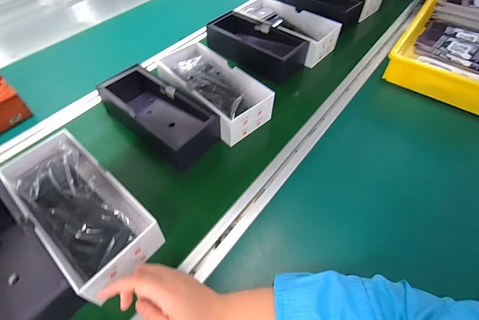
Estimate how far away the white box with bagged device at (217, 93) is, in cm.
60.4
